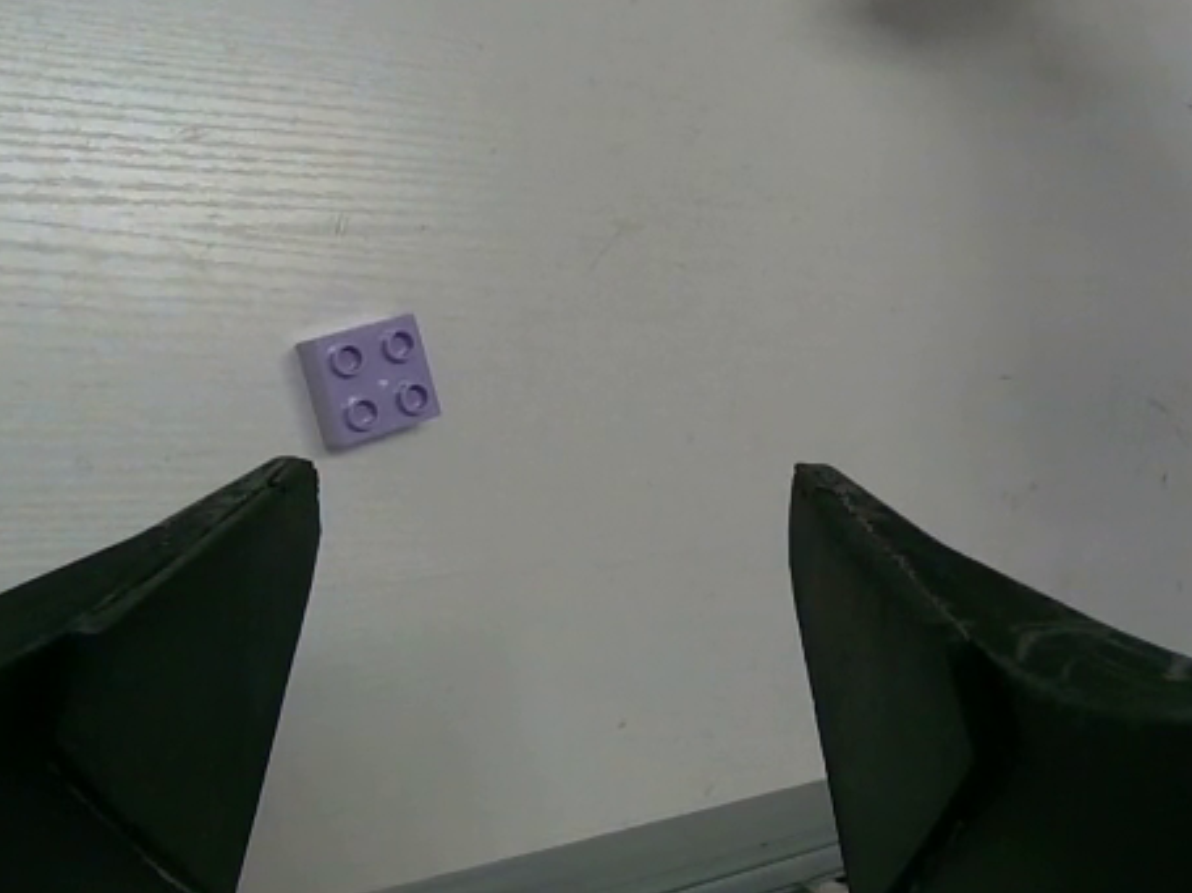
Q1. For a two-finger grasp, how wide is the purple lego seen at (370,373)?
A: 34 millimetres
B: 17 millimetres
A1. A

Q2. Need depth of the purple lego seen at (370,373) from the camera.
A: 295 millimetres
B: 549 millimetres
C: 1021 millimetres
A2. A

